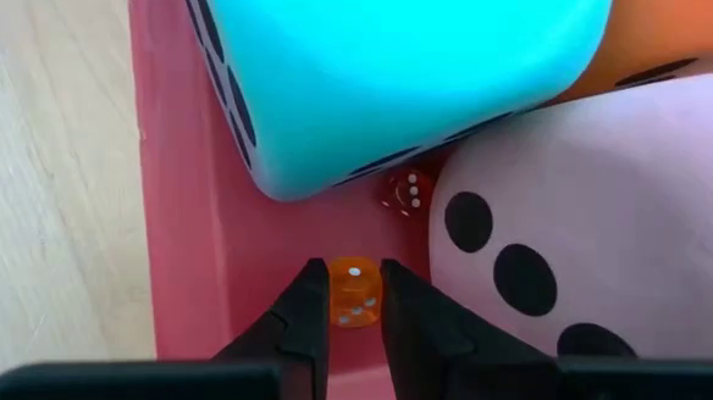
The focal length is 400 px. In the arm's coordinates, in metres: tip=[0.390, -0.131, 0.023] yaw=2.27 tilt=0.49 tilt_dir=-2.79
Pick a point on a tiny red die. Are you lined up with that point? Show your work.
Tiny red die: at (405, 193)
Where the gripper would land: (359, 276)
Error right in the image ≈ 0.026 m
Error up in the image ≈ 0.028 m
Image right, in the arm's axes = (cos(yaw), sin(yaw)) = (cos(2.27), sin(2.27)) = (-0.644, 0.765)
Image up, in the arm's axes = (-sin(yaw), cos(yaw)) = (-0.765, -0.644)
Move = error right · image right + error up · image up = 0.026 · (-0.644, 0.765) + 0.028 · (-0.765, -0.644) = (-0.038, 0.002) m
Goal = tip + move = (0.390, -0.131) + (-0.038, 0.002) = (0.352, -0.129) m
Distance to move = √((-0.038)² + 0.002²) = 0.038 m
Lined up (within 0.02 m)? 0.038 ≥ 0.02, so no
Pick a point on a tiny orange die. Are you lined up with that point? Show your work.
Tiny orange die: at (354, 293)
Where the gripper would land: (359, 276)
Error right in the image ≈ -0.002 m
Error up in the image ≈ -0.004 m
Image right, in the arm's axes = (cos(yaw), sin(yaw)) = (cos(2.27), sin(2.27)) = (-0.644, 0.765)
Image up, in the arm's axes = (-sin(yaw), cos(yaw)) = (-0.765, -0.644)
Move = error right · image right + error up · image up = -0.002 · (-0.644, 0.765) + (-0.004) · (-0.765, -0.644) = (0.004, 0.001) m
Goal = tip + move = (0.390, -0.131) + (0.004, 0.001) = (0.394, -0.130) m
Distance to move = √(0.004² + 0.001²) = 0.004 m
Lined up (within 0.02 m)? 0.004 < 0.02, so yes
